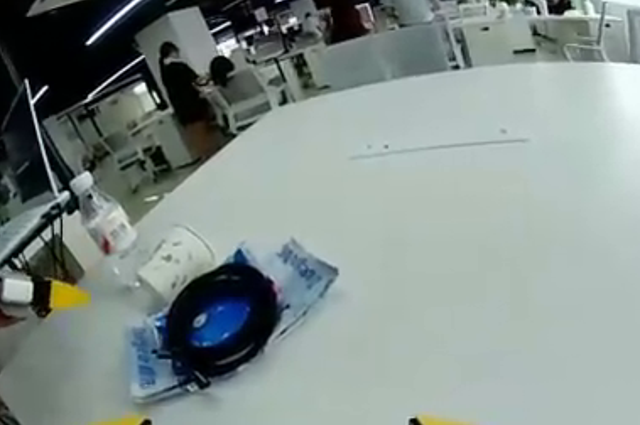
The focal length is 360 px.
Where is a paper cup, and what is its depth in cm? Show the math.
Pixel: (183, 255)
Endpoints: (149, 291), (201, 239)
Span in the image = √((201 - 149)² + (291 - 239)²) = 74 px
True span ≈ 8.7 cm
Depth = focal length × true span / span in the image = 360 × 8.7 / 74 = 42.3 cm
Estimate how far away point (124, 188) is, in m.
4.719
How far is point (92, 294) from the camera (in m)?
0.544
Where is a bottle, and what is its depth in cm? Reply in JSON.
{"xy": [105, 218], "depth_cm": 43.3}
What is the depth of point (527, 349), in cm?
19.1
